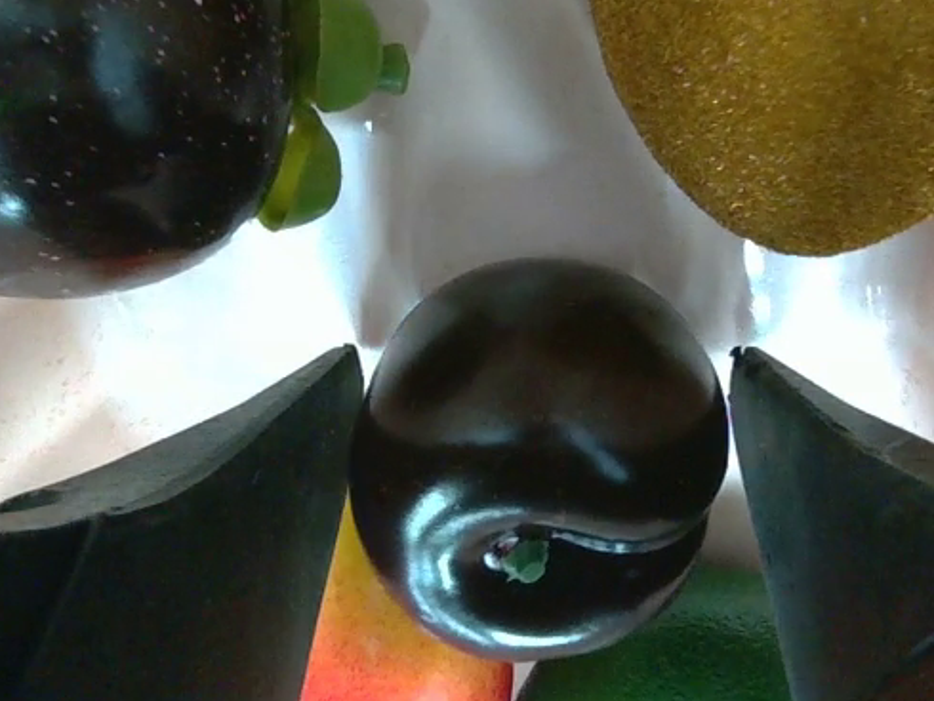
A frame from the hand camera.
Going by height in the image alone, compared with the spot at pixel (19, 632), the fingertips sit higher.
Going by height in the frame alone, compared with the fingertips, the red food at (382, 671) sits lower.
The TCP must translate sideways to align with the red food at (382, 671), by 3.1 centimeters left.
